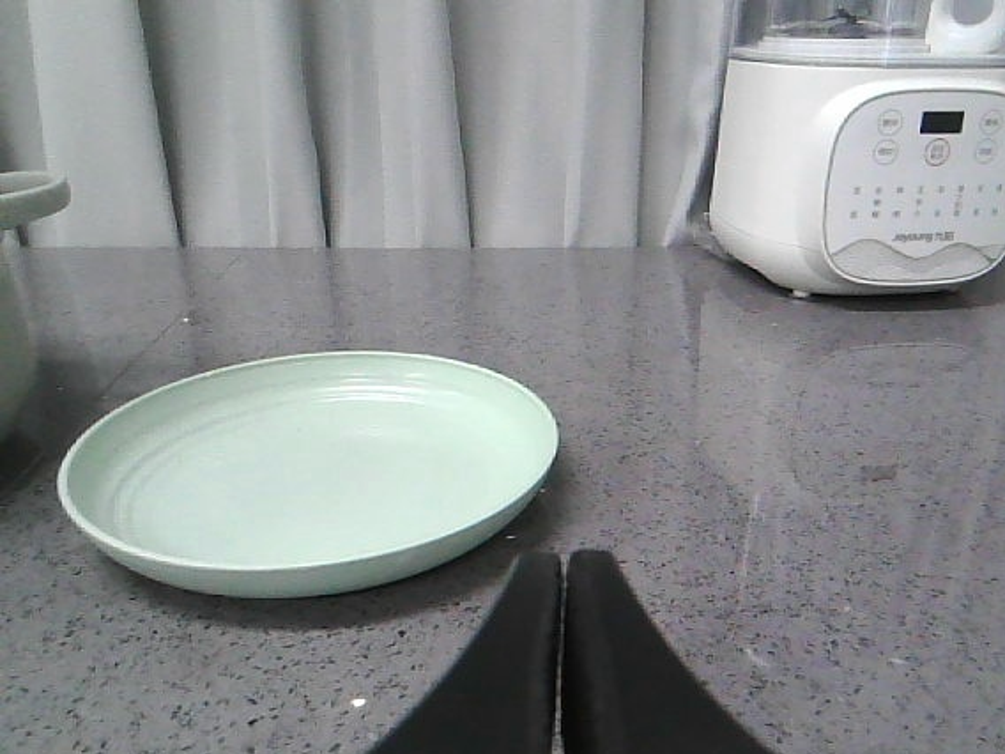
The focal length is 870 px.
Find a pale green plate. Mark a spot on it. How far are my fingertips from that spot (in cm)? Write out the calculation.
Where the fingertips would meet: pixel (565, 614), depth ~ 12.0 cm
Pale green plate: pixel (308, 473), depth ~ 38.1 cm
Ahead = object depth - fingertip depth = 38.1 - 12.0 = 26.1 cm
Right of the fingertips ~ -11.1 cm
Down from the fingertips ~ 0.3 cm
Total distance = sqrt(ahead**2 + right**2 + down**2) = sqrt(26.1**2 + (-11.1)**2 + 0.3**2) = 28.4 cm
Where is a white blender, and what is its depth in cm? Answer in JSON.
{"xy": [878, 137], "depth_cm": 58.3}
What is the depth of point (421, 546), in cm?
29.4
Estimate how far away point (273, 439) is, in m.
0.406
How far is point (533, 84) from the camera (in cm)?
76.5
